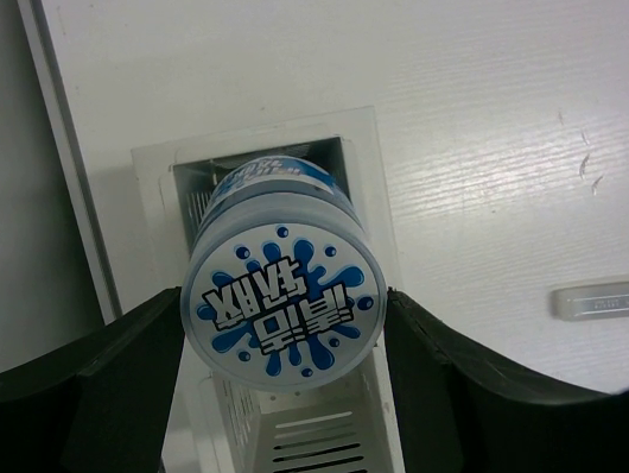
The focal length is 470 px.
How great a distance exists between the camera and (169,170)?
7.87 inches

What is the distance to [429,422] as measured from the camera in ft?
0.313

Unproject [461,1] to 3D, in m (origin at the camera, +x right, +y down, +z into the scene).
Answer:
(0.100, -0.161, 0.321)

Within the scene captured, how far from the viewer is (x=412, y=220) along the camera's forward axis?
335mm

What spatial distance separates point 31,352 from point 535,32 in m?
0.443

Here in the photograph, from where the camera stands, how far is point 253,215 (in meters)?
0.132

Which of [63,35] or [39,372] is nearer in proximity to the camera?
[39,372]

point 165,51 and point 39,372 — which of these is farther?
point 165,51

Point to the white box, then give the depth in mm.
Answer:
(360,184), 203 mm

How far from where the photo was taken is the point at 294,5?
12.51 inches

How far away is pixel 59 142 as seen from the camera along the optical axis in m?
0.350

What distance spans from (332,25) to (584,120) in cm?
18.9

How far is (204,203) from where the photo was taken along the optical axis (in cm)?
21.5

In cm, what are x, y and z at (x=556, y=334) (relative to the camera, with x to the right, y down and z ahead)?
(17.9, 7.3, 34.6)

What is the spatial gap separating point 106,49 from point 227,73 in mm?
85

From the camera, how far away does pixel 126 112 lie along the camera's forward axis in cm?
32.2

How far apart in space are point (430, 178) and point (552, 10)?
0.463 feet

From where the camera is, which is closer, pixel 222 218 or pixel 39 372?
pixel 39 372
